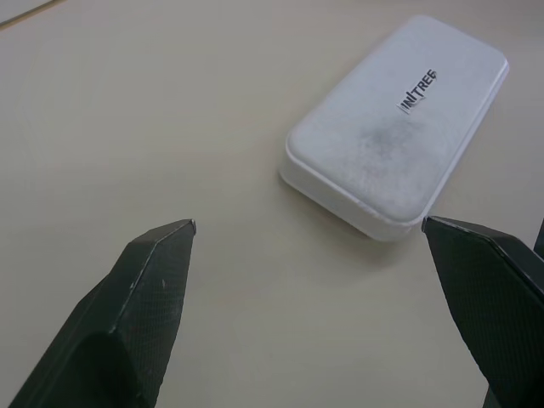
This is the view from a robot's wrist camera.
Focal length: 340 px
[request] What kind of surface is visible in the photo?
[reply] The surface is smooth, plain and beige.
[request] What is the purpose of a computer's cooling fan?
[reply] A cooling fan moves air through the computer to carry heat away from its components.
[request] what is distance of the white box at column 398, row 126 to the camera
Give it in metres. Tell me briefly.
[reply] Measured from the camera, the white box at column 398, row 126 is 0.166 metres away.
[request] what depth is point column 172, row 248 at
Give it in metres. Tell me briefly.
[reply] From the lens, point column 172, row 248 is about 0.081 metres away.
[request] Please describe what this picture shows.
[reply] A white, rounded rectangular case with dark lettering and a grey smudge rests on a plain pale surface, with dark gripper fingers visible at the edges.
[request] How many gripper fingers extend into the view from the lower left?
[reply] One finger
